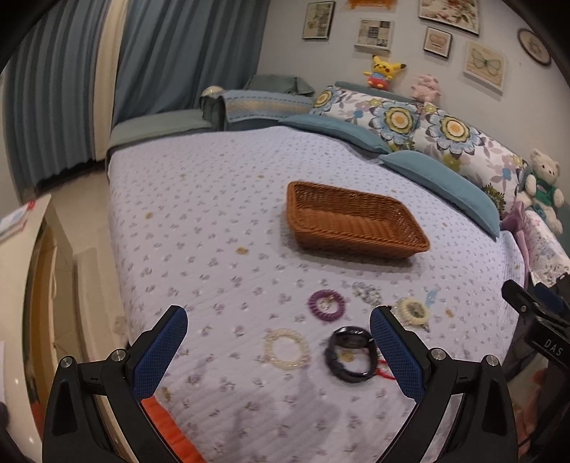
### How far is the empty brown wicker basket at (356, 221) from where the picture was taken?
48 centimetres

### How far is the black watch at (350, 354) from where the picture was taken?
24 centimetres

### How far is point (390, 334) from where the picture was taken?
9 centimetres

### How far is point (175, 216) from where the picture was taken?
41 centimetres

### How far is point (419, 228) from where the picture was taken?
40 centimetres

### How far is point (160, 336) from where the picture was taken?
8 centimetres

